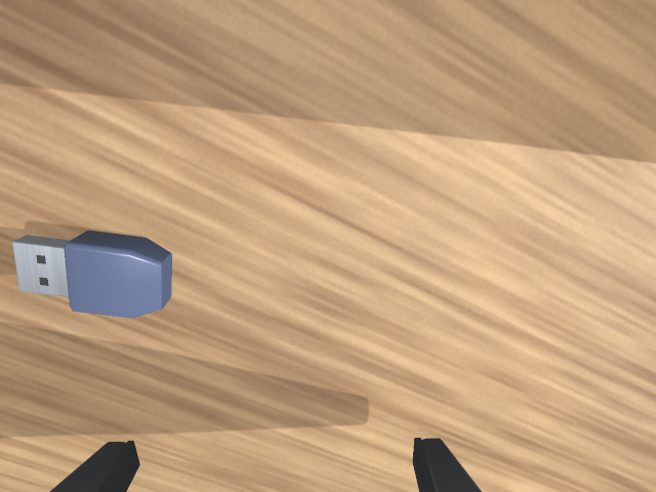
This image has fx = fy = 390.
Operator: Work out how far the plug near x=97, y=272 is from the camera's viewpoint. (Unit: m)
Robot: approx. 0.08 metres
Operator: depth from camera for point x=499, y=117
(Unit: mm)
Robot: approx. 82 millimetres
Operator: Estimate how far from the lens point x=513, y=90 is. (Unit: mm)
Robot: approx. 80 millimetres
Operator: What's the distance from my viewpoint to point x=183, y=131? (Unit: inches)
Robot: approx. 3 inches
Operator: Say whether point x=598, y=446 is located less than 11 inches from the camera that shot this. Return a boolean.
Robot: true
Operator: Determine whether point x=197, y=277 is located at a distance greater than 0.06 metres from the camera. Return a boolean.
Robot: true
